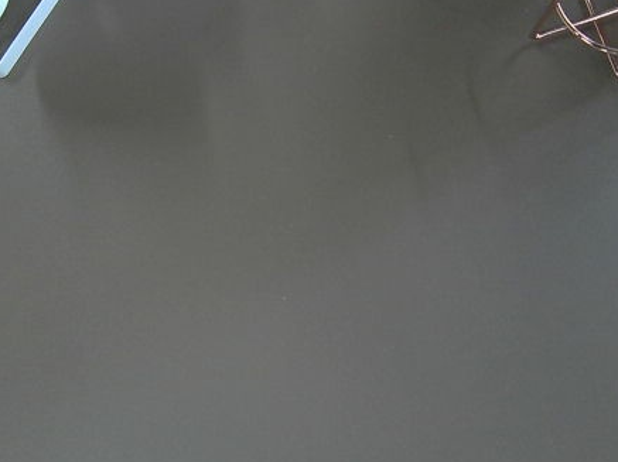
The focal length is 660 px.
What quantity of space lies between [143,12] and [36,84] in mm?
90

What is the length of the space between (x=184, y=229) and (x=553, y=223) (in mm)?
235

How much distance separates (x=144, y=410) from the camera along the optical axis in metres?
0.428

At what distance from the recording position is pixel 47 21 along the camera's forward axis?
1.470 feet

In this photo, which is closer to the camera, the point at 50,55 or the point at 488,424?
the point at 488,424

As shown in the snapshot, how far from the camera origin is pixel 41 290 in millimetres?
438

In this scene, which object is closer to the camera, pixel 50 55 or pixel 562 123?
pixel 562 123

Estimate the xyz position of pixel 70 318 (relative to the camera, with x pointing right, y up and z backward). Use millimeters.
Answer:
(-158, -58, -435)

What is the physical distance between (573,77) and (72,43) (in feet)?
1.100

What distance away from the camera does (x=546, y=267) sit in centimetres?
41.4

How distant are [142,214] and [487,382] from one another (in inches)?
9.63

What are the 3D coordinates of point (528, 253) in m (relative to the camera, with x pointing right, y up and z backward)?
(0.136, -0.014, -0.415)

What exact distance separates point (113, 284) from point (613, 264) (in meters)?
0.317

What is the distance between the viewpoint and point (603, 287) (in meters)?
0.411

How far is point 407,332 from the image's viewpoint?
418 mm

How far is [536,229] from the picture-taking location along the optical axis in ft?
1.364

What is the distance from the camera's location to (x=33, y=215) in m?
0.441

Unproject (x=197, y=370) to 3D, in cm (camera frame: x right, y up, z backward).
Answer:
(-7.2, -9.0, -42.7)

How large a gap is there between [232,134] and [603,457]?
0.303 m

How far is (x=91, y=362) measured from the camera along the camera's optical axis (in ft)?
1.419

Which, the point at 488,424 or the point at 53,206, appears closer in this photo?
the point at 488,424
